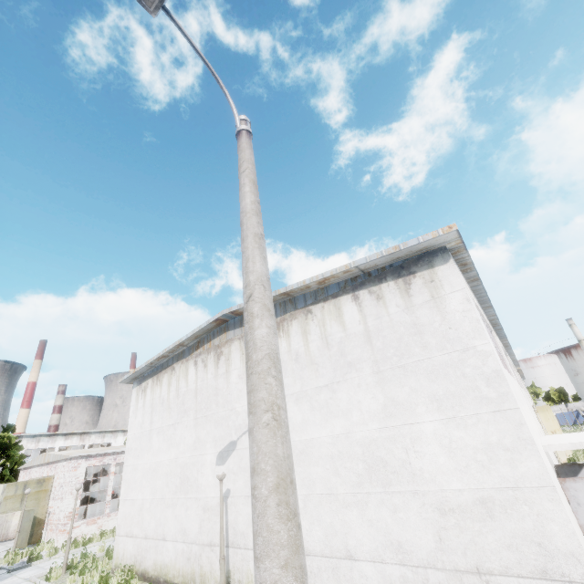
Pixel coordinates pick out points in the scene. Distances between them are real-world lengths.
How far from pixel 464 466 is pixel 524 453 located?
44.9 inches

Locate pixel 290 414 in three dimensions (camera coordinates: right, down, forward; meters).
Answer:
(-0.04, 3.85, 9.15)

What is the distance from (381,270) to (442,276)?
1656mm

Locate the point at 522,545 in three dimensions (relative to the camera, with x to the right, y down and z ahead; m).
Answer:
(4.18, 4.60, 5.30)

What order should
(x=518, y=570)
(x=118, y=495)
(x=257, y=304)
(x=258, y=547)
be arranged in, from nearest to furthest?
(x=258, y=547) < (x=257, y=304) < (x=518, y=570) < (x=118, y=495)

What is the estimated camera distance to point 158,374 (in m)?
14.6

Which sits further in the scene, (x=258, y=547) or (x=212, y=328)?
(x=212, y=328)

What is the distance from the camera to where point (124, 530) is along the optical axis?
1266 centimetres

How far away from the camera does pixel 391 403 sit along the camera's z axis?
291 inches

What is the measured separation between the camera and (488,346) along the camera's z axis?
648 cm

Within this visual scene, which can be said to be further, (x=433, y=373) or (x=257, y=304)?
(x=433, y=373)

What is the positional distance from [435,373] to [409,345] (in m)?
0.90

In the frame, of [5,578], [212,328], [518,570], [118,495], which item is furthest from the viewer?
[118,495]

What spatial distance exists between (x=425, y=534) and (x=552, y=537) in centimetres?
221

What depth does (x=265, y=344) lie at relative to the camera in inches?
122

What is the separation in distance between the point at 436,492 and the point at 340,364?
358 centimetres

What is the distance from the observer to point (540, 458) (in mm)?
5473

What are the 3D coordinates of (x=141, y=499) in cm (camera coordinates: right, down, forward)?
(-645, 891, 1254)

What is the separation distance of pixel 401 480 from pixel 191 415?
28.3 feet

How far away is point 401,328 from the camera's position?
778 cm

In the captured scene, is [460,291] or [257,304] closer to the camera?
[257,304]

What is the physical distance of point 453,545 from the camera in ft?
19.3

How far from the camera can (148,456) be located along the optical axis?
13.1m
